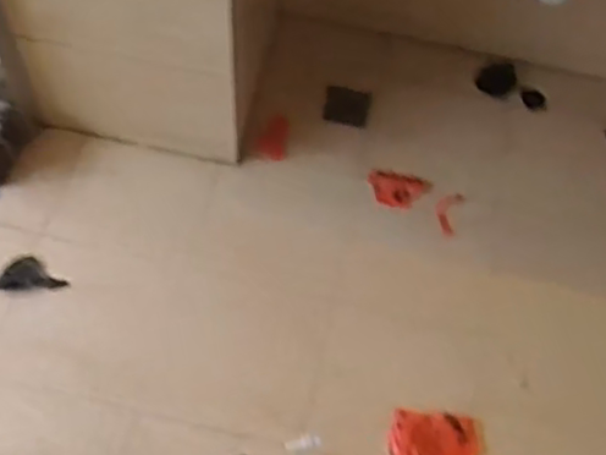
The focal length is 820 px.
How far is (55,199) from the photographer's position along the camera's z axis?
5.413ft

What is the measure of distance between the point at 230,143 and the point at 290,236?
229mm

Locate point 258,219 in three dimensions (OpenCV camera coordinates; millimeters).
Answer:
(-92, -17, 1687)

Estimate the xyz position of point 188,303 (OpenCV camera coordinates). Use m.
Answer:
(-0.215, 0.143, 1.551)

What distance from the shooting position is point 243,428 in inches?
57.16

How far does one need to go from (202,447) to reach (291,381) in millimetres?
213

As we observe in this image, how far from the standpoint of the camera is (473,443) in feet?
4.890

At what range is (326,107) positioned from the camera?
189.7cm

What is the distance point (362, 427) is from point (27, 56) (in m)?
0.956

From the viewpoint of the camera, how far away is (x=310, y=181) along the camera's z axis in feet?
5.851

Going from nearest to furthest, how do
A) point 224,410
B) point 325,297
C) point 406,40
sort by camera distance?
point 224,410, point 325,297, point 406,40

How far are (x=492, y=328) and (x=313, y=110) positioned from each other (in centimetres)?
66.6

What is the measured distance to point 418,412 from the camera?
58.81 inches

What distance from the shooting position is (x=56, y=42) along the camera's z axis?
1575mm

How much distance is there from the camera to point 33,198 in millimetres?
1646

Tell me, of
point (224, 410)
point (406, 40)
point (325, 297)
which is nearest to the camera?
point (224, 410)

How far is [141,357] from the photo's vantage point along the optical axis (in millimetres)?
1461

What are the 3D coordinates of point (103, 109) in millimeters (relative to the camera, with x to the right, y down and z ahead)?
(-411, -243, 1688)

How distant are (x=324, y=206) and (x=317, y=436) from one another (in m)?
0.494

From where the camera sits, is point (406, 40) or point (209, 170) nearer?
point (209, 170)

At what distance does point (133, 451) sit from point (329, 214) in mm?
628

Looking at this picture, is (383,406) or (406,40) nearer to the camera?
(383,406)
